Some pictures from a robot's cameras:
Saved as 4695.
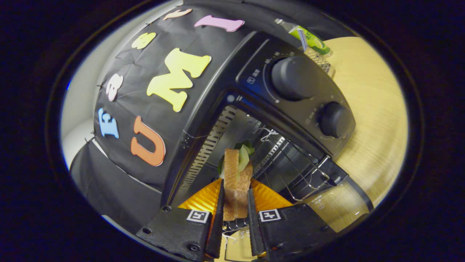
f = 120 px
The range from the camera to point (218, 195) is 9.7 cm.
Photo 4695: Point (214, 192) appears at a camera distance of 10.3 cm.
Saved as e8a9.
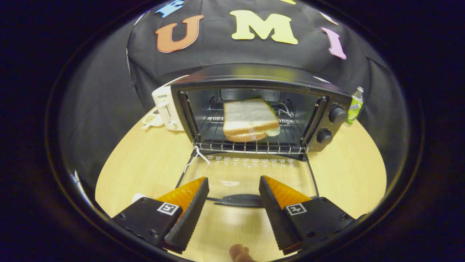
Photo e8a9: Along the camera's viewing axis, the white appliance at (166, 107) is 25.8 cm out.
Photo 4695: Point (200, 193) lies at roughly 9.8 cm from the camera.
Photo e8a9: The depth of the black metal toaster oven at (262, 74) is 16.1 cm.
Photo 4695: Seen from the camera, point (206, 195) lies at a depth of 9.5 cm.
